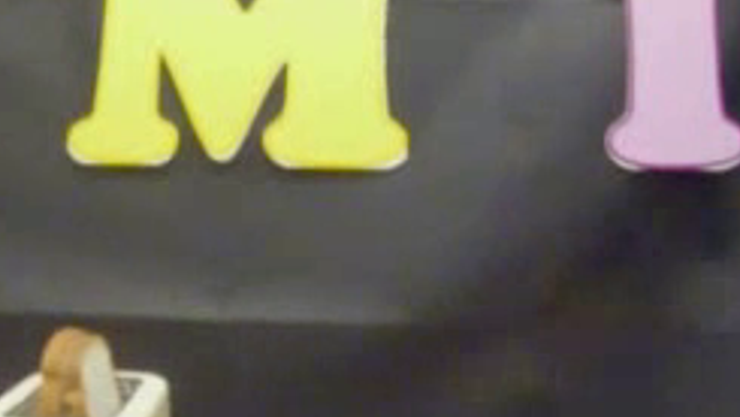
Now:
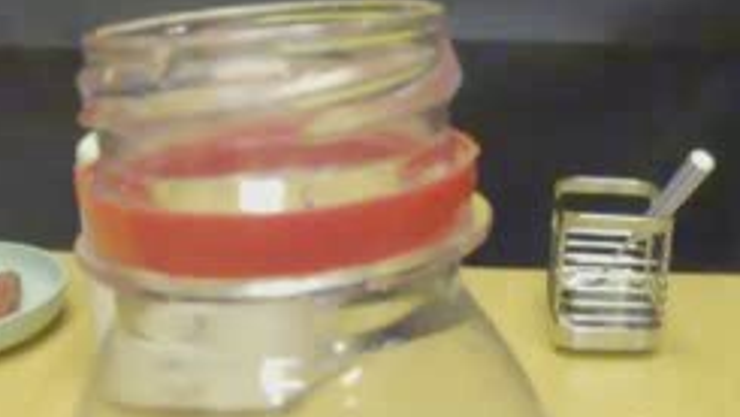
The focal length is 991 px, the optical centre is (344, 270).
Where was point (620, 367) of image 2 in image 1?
out of view
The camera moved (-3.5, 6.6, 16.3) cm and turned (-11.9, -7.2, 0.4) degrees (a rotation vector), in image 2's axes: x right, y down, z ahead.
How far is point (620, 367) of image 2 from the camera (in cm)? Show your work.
Same point in image 1: out of view, so can't triangulate
Depth by eye ≈ 52.9 cm
